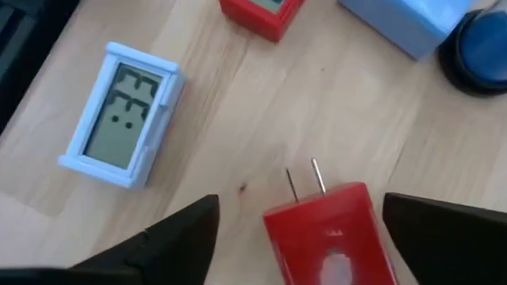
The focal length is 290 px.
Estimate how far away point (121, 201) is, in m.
0.144
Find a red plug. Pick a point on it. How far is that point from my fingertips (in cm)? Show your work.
Where the fingertips would meet: pixel (305, 207), depth ≈ 10.9 cm
Red plug: pixel (335, 250), depth ≈ 11.6 cm
Ahead = object depth - fingertip depth = 11.6 - 10.9 = 0.7 cm
Right of the fingertips ≈ 1.3 cm
Down from the fingertips ≈ 1.9 cm
Straight-line distance = √(ahead² + right² + down²) = √(0.7² + 1.3² + 1.9²) = 2.4 cm
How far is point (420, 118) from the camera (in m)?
0.151
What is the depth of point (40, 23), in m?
0.149
